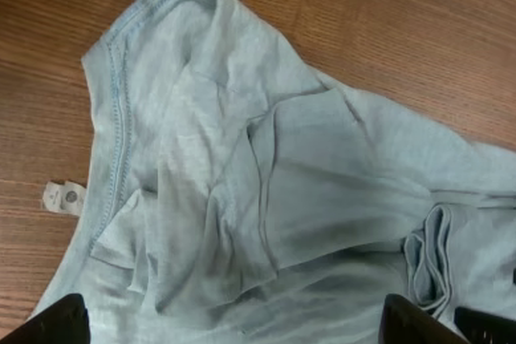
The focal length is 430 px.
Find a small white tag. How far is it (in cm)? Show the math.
Pixel: (61, 197)
Edges: (42, 193), (83, 200)
Size in pixels = √((83 − 42)² + (200 − 193)²) = 42 px
Actual size ≈ 2.1 cm
Distance from the camera = focal length × actual size / size in pixels = 430 × 2.1 / 42 = 21.5 cm
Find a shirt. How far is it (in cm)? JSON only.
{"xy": [317, 189], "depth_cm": 28.5}
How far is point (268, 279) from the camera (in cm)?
26.7
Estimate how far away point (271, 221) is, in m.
0.28
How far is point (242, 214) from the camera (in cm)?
27.1
